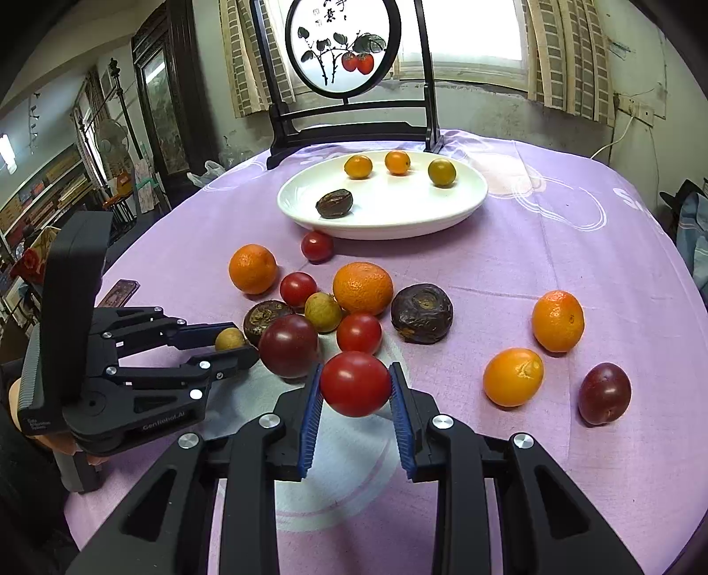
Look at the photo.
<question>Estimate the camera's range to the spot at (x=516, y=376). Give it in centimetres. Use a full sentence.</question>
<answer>In camera coordinates, the spot at (x=516, y=376) has a depth of 12.3 centimetres.</answer>
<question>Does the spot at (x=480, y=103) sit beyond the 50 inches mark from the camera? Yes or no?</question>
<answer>No.</answer>
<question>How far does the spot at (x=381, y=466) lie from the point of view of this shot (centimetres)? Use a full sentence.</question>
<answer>The spot at (x=381, y=466) lies at roughly 13.2 centimetres from the camera.</answer>
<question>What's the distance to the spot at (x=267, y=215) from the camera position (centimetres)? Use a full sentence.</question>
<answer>Seen from the camera, the spot at (x=267, y=215) lies at a depth of 35.6 centimetres.</answer>
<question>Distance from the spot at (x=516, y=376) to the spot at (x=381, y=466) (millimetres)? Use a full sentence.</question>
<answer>A straight line from the spot at (x=381, y=466) to the spot at (x=516, y=376) would be 88 millimetres long.</answer>
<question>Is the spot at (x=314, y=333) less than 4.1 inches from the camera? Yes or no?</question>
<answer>No.</answer>
